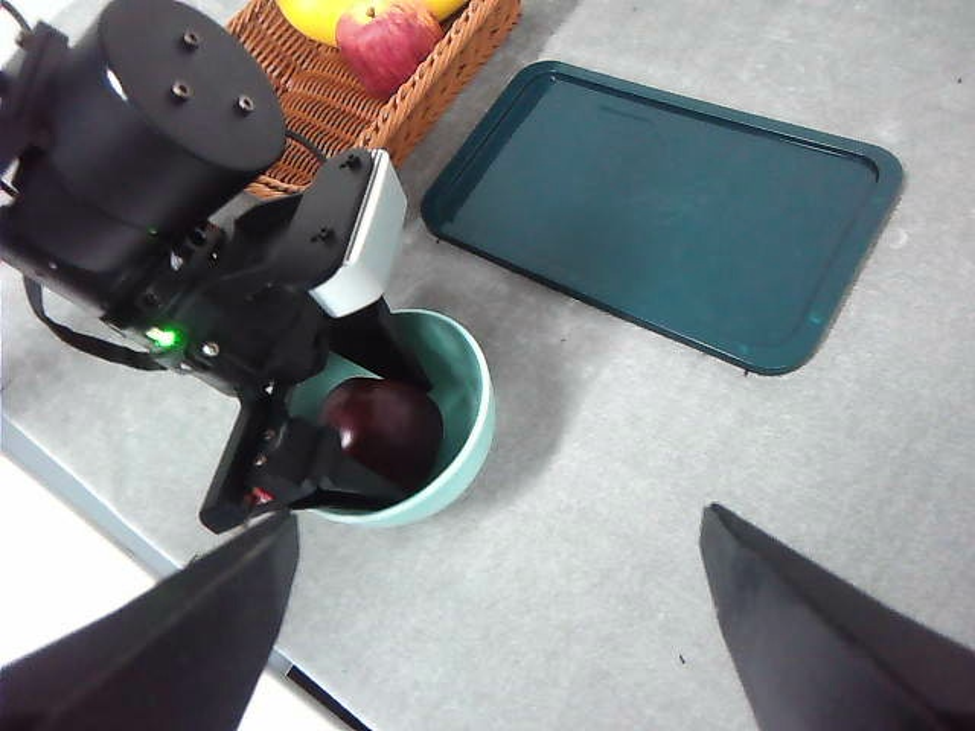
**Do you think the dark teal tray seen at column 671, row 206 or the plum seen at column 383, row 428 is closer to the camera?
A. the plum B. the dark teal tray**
A

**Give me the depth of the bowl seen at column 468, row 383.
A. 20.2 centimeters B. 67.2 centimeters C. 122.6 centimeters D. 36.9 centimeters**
D

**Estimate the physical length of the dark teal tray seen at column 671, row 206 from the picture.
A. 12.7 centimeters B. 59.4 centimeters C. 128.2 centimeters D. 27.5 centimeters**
D

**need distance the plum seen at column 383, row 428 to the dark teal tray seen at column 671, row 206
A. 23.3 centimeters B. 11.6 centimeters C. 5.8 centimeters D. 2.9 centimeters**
A

